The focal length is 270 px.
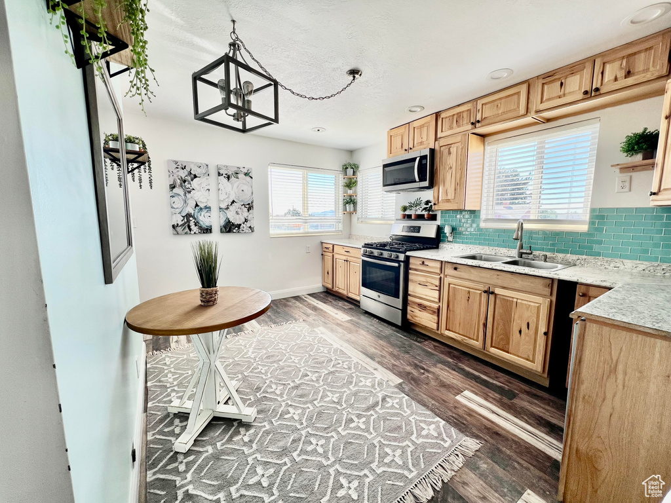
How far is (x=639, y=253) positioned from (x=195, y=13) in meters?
3.48

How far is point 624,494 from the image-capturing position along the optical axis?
1.13 metres

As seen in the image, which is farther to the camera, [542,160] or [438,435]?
[542,160]

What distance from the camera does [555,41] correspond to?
1.87m

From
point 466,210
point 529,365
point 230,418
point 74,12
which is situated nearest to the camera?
point 74,12

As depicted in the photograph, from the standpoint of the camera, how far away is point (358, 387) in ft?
7.07

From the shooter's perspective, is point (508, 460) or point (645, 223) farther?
point (645, 223)

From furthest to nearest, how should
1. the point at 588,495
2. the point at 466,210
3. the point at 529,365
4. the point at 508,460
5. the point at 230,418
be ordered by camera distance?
the point at 466,210
the point at 529,365
the point at 230,418
the point at 508,460
the point at 588,495

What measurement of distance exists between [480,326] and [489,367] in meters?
0.37

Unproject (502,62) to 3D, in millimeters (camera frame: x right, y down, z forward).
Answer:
(1299, -1473, 2141)

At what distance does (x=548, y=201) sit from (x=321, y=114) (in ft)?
8.32

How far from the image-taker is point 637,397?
43.1 inches

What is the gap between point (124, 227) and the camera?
1692 mm

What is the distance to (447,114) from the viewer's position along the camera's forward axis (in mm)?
3020

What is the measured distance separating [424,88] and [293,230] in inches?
110

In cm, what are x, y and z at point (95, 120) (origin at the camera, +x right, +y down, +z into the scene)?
(-93, -51, 106)

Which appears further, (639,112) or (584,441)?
(639,112)

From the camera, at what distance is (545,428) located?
5.72 feet

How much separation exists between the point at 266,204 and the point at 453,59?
300 cm

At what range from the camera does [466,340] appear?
262 centimetres

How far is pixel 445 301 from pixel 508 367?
2.49 ft

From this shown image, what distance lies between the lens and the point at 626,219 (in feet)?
7.03

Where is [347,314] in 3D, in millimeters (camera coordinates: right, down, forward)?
(166, 866, 3766)
